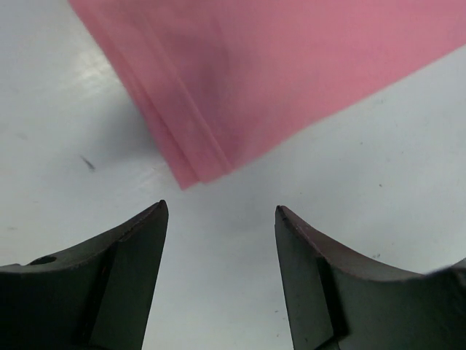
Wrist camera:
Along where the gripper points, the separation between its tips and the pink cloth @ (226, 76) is 0.090 metres.
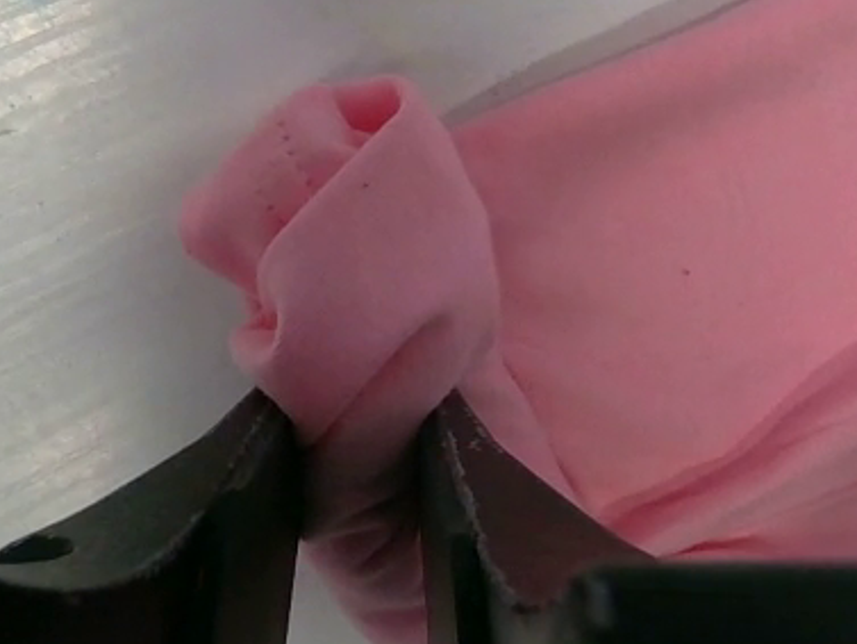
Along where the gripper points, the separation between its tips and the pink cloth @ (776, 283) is 0.031 metres.
